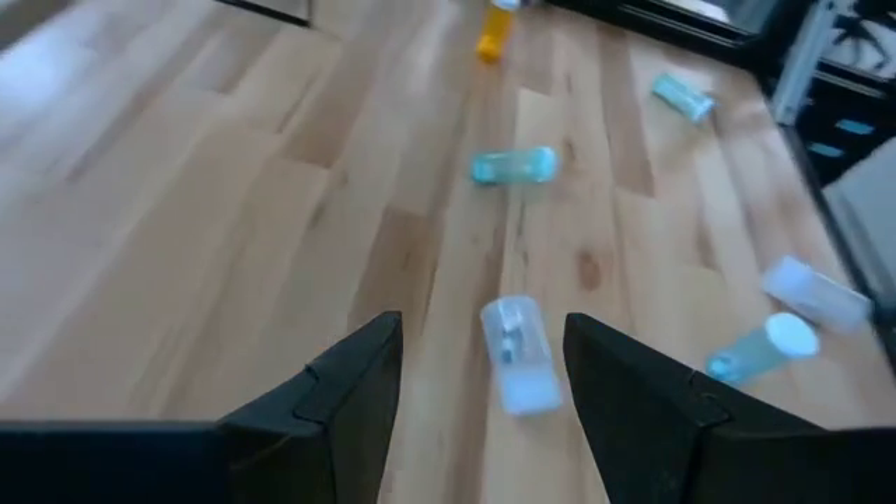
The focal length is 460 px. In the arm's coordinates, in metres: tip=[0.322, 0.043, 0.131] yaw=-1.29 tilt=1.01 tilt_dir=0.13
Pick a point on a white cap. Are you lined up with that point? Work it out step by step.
White cap: pixel (791, 336)
Where the gripper would land if lowered straight down: (405, 470)
Error right in the picture ≈ 0.210 m
Error up in the picture ≈ 0.067 m
Picture right, in the arm's axes = (cos(yaw), sin(yaw)) = (cos(-1.29), sin(-1.29)) = (0.277, -0.961)
Picture up, in the arm's axes = (-sin(yaw), cos(yaw)) = (0.961, 0.277)
Move = error right × picture right + error up × picture up = 0.210 × (0.277, -0.961) + 0.067 × (0.961, 0.277) = (0.123, -0.183) m
Goal = tip + move = (0.322, 0.043) + (0.123, -0.183) = (0.445, -0.140) m
Distance to move = √(0.123² + (-0.183)²) = 0.220 m
Lined up (within 0.02 m)? 0.220 ≥ 0.02, so no
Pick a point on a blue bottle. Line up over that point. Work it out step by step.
Blue bottle: pixel (508, 167)
Where the gripper would land if lowered straight down: (405, 470)
Error right in the picture ≈ 0.064 m
Error up in the picture ≈ 0.216 m
Picture right, in the arm's axes = (cos(yaw), sin(yaw)) = (cos(-1.29), sin(-1.29)) = (0.277, -0.961)
Picture up, in the arm's axes = (-sin(yaw), cos(yaw)) = (0.961, 0.277)
Move = error right × picture right + error up × picture up = 0.064 × (0.277, -0.961) + 0.216 × (0.961, 0.277) = (0.225, -0.002) m
Goal = tip + move = (0.322, 0.043) + (0.225, -0.002) = (0.547, 0.041) m
Distance to move = √(0.225² + (-0.002)²) = 0.225 m
Lined up already (within 0.02 m)? 0.225 ≥ 0.02, so no
